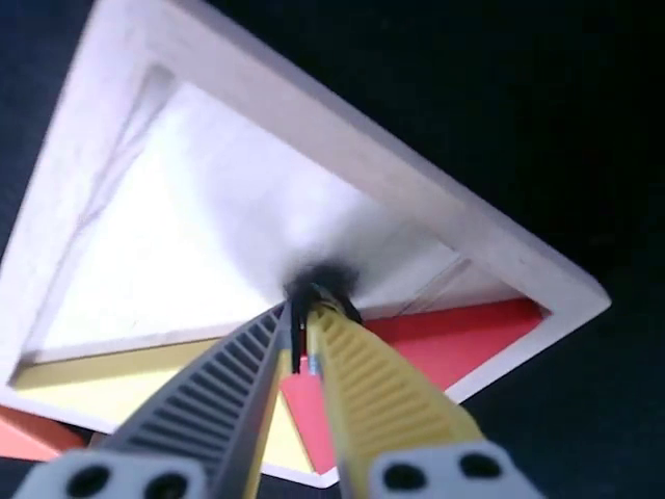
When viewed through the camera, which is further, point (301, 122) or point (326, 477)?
point (326, 477)

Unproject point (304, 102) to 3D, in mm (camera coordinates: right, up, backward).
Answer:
(-2, 21, -72)

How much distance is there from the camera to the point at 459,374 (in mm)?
124

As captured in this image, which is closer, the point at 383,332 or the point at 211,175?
the point at 211,175

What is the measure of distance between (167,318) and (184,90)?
0.203ft

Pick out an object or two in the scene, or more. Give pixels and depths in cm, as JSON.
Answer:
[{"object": "square wooden tray", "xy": [343, 152], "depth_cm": 7.8}]

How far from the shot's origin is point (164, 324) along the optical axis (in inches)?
4.68

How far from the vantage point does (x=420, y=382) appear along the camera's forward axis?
89 millimetres

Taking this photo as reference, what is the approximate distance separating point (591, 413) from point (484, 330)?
6.6cm

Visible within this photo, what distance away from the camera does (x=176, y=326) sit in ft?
0.393

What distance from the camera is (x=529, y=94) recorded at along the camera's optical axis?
0.078 m

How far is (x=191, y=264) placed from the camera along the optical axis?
4.12 inches

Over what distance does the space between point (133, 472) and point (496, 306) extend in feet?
0.278

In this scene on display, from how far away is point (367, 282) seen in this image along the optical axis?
4.36 inches

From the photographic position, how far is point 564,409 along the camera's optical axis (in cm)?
14.4

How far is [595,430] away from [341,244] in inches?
4.63

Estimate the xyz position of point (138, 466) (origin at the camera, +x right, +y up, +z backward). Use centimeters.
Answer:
(-2.7, -3.3, -7.0)

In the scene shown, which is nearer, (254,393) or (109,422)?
(254,393)
